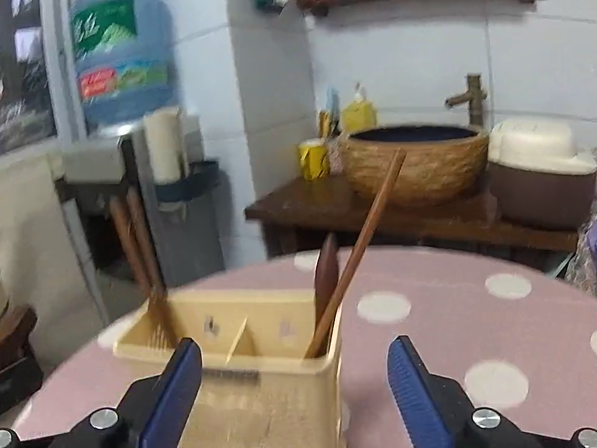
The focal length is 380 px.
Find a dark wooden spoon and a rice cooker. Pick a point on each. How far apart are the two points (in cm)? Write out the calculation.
Dark wooden spoon: at (326, 274), depth ≈ 23.5 cm
Rice cooker: at (539, 174), depth ≈ 56.5 cm
Gap across the image ≈ 43.6 cm
Depth gap = 56.5 - 23.5 = 33.0 cm
Total distance = sqrt(gap across the image^2 + depth gap^2) = sqrt(43.6^2 + 33.0^2) = 54.7 cm
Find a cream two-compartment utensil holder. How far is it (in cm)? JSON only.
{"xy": [257, 392], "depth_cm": 20.6}
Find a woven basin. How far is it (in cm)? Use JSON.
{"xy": [415, 162], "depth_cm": 74.7}
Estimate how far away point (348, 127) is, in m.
1.140
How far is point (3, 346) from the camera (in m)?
0.472
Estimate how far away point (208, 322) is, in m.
0.276
